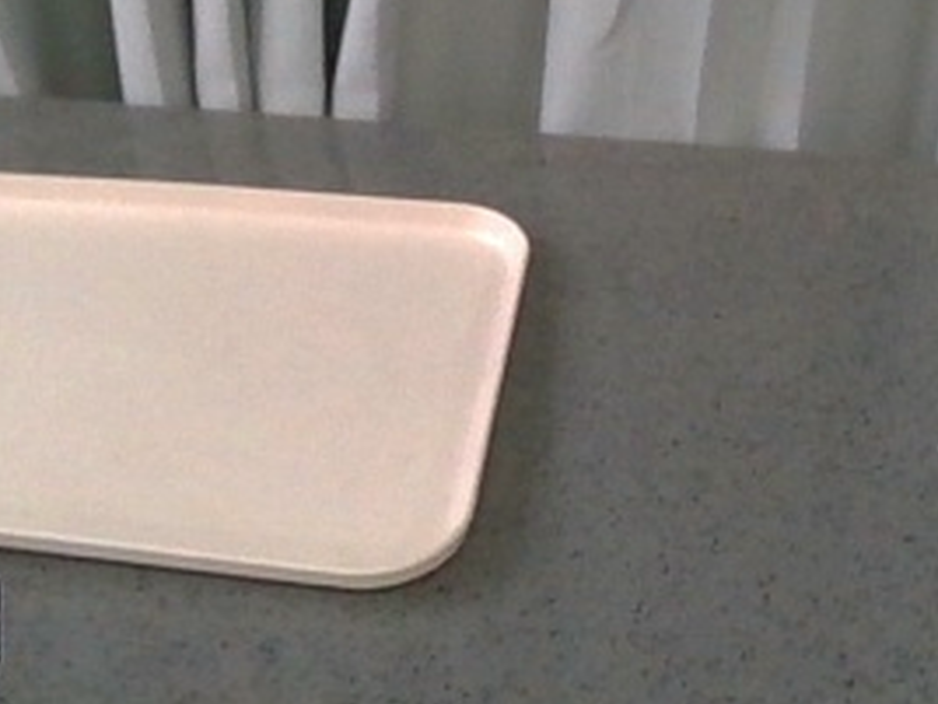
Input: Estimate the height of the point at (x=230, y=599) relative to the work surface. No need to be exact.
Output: Its height is 0 centimeters.
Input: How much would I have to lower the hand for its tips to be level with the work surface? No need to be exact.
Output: I'd estimate 24 centimeters.
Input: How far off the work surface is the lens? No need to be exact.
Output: It's 31 centimeters up.
